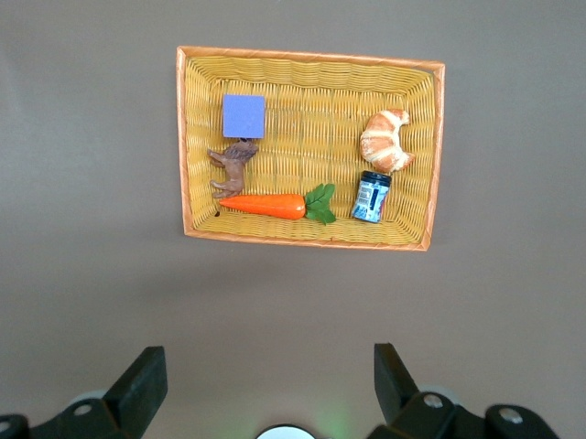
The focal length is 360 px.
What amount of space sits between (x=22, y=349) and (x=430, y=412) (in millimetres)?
797

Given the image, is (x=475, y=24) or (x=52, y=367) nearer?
(x=475, y=24)

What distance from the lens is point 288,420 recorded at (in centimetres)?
67.6

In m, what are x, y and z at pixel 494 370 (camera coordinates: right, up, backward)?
(0.375, -0.282, -0.659)

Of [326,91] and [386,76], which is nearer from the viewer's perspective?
[386,76]

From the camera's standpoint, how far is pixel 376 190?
1.833 ft

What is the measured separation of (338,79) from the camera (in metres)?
0.55

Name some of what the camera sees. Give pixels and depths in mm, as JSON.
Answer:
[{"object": "yellow basket", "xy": [436, 147], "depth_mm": 530}]

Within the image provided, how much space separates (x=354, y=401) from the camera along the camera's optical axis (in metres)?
0.67

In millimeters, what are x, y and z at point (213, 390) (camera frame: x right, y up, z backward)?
(-153, -320, -665)

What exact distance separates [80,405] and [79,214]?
597 mm

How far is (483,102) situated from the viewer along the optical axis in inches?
22.66

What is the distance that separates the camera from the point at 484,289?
631 mm

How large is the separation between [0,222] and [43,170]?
12.4 cm

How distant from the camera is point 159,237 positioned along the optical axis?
0.62 meters

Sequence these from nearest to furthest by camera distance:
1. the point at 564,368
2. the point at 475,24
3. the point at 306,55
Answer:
the point at 306,55, the point at 475,24, the point at 564,368

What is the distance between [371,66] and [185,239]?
1.343 ft

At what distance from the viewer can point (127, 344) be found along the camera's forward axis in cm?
65.0
